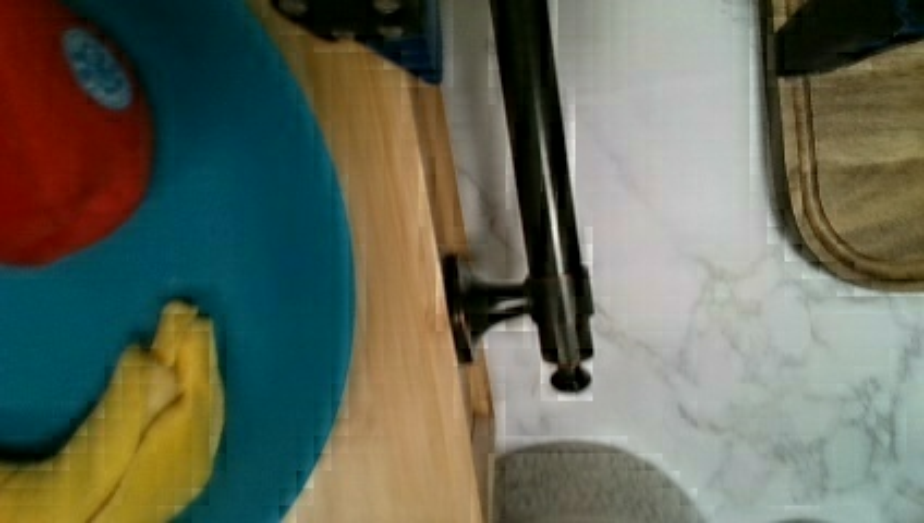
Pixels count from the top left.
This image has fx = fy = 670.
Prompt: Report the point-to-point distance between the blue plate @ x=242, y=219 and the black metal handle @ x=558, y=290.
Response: Looks like 0.117 m.

